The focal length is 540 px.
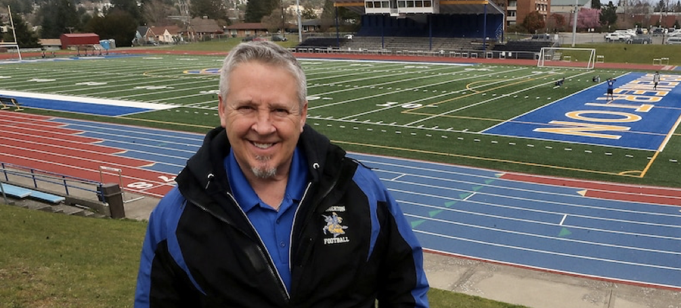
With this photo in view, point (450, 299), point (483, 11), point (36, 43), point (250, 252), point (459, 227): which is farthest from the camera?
point (36, 43)

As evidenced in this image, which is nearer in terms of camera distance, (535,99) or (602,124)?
(602,124)

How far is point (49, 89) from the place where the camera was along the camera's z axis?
32.6m

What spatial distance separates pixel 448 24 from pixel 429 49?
7.39 m

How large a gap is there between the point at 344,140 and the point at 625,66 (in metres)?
36.9

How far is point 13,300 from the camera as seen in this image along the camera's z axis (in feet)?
17.7

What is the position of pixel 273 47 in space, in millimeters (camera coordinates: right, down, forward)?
(-259, -415, 2091)

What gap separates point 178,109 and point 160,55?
4738 centimetres

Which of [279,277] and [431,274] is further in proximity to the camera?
[431,274]

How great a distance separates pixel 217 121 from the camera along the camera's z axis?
22.4m

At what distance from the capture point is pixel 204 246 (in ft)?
6.53

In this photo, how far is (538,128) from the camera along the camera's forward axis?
2048cm

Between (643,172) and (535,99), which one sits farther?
(535,99)

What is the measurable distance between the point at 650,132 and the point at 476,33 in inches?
1780

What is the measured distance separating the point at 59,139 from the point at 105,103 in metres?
8.03

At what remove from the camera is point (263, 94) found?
202 cm

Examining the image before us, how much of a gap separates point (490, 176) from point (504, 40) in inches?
2127

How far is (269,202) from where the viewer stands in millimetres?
2119

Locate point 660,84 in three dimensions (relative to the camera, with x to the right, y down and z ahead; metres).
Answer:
(19.55, -4.22, 33.11)

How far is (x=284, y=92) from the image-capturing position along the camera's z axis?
2052 mm

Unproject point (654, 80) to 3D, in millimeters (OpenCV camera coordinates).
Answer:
(18396, -4314, 31692)

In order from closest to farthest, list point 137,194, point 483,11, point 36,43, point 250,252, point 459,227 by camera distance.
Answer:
point 250,252 < point 459,227 < point 137,194 < point 483,11 < point 36,43

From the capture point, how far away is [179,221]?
2.02 metres
